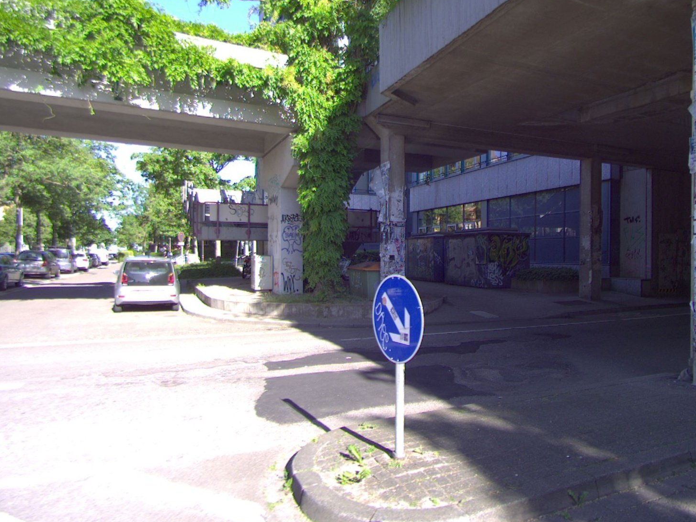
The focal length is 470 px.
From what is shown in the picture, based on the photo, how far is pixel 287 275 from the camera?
14.0 meters

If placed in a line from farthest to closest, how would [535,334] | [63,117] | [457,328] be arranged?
[63,117]
[457,328]
[535,334]

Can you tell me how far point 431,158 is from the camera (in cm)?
1778

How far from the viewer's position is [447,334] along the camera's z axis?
937cm

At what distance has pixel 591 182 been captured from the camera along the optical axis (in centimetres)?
1500

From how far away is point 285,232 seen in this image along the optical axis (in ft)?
46.1

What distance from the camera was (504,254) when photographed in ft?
57.7

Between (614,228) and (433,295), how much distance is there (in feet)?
29.8

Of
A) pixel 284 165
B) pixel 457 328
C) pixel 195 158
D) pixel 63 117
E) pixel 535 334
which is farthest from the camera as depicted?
pixel 195 158

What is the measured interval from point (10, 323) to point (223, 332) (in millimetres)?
4606

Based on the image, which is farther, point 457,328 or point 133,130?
point 133,130

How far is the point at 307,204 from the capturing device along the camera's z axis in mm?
11724

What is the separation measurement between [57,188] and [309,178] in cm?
2777

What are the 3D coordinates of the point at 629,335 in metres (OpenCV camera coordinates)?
(5.40, 1.39, 8.66)

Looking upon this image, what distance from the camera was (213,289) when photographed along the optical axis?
49.8 ft

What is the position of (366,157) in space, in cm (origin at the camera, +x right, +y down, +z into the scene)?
(69, -357, 1695)

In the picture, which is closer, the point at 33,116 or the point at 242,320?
the point at 242,320

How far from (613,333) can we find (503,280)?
8.60 metres

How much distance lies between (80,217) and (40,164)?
119ft

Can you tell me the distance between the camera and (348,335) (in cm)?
916

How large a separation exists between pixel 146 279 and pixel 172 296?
780 millimetres

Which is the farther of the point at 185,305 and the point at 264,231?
the point at 264,231

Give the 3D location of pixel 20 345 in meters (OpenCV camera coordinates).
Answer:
(-5.24, 1.29, 8.07)
